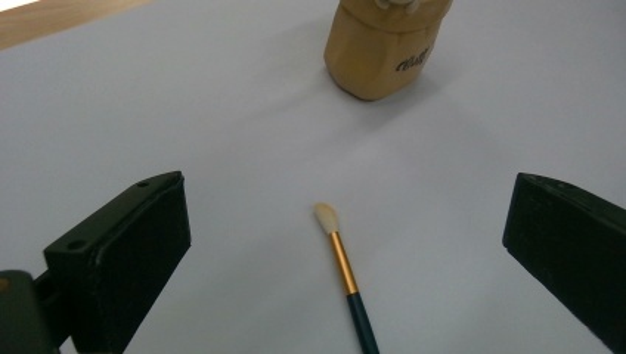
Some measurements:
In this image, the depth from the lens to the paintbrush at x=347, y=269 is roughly 17.4 centimeters.
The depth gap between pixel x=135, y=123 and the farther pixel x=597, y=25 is 10.4 centimeters.
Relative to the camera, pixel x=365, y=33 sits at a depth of 20.7 centimeters.
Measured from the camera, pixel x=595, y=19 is 33.5 centimeters away.
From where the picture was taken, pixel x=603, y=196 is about 21.9 centimeters away.
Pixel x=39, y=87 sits 23.8 centimeters from the camera.
